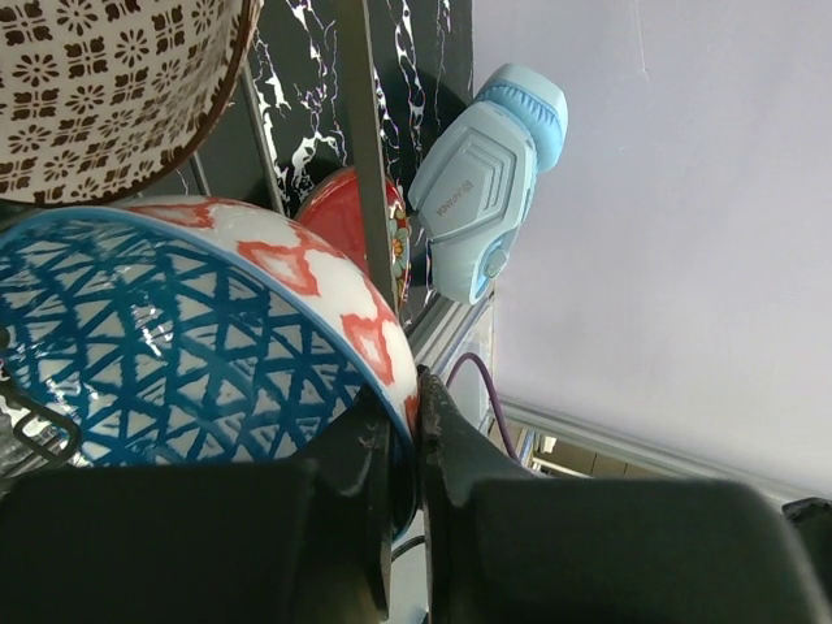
Query: After the wrist spins the camera 180 degrees about its viewing axis, where does the dish rack at pixel (44, 449) appear, left or right?
Result: right
Query: If the blue patterned bowl at pixel (177, 356) were knocked straight sideways toward the farther of the photo's left and right edges, which edge would it head for, left or right?
Result: right
